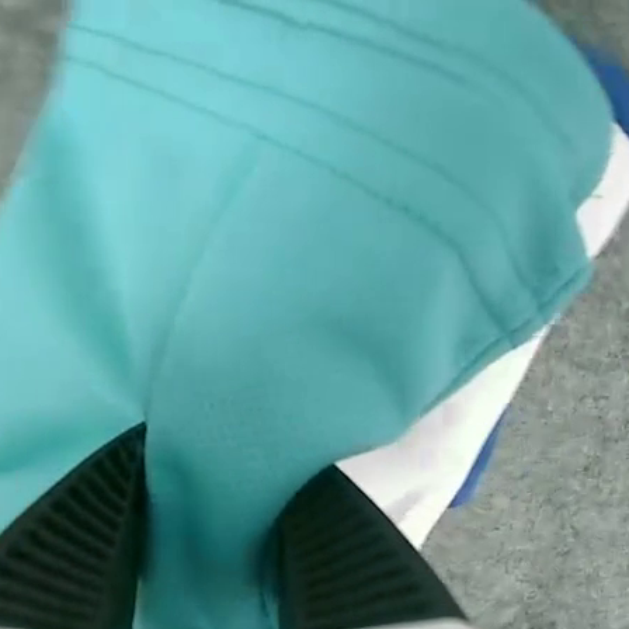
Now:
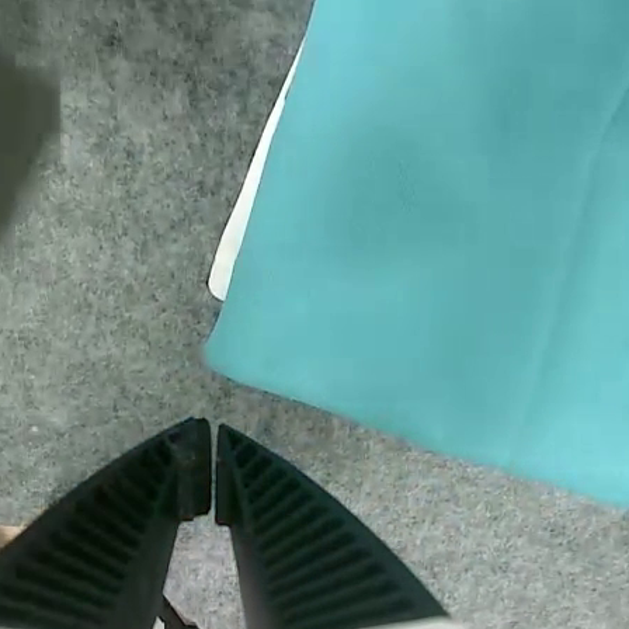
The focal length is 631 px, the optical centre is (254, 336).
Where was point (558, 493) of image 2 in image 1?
hidden
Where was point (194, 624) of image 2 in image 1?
out of view
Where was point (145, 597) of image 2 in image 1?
on the gripper
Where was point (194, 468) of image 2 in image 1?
on the gripper
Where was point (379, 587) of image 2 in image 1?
on the gripper
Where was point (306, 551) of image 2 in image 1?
on the gripper
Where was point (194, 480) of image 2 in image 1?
on the gripper
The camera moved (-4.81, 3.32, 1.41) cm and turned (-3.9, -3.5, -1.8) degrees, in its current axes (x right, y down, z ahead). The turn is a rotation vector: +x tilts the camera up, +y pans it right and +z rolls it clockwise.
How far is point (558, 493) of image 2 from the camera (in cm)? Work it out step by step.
Same point in image 1: hidden, so can't triangulate
Depth ≈ 26.3 cm
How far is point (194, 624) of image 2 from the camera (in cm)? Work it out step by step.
Same point in image 1: out of view, so can't triangulate
Depth ≈ 27.6 cm
